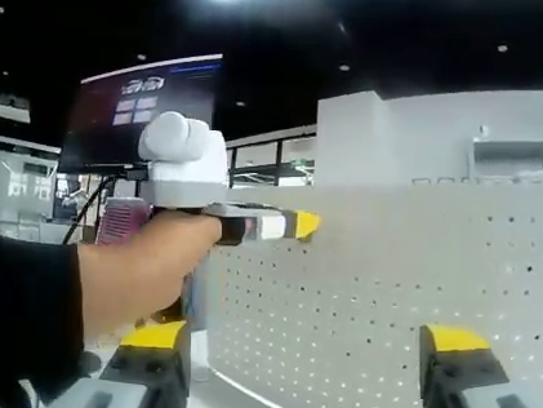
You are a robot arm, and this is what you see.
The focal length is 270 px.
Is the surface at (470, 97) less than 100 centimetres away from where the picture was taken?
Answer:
No
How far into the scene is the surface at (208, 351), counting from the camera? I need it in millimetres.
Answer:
Approximately 488 millimetres
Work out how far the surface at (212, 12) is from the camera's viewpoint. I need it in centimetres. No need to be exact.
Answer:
Approximately 205 centimetres
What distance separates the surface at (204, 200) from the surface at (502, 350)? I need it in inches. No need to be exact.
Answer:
Approximately 13 inches
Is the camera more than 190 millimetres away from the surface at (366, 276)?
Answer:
Yes
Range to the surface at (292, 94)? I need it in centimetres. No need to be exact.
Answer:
Approximately 324 centimetres
